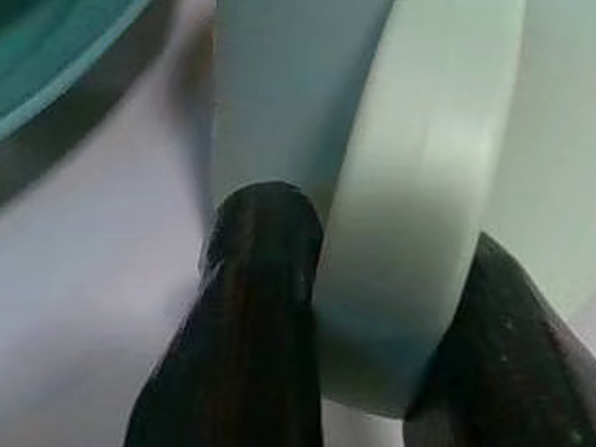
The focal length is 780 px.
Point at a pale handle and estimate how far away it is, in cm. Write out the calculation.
Position in the image: (428, 129)
Edge pixels: (344, 163), (485, 200)
Span in pixels = √((485 - 344)² + (200 - 163)²) = 146 px
Actual span ≈ 1.3 cm
Depth = focal length · actual span / span in pixels = 780 · 1.3 / 146 = 6.9 cm
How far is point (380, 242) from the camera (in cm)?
6.7
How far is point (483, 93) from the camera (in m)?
0.071
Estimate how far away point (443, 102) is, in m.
0.070
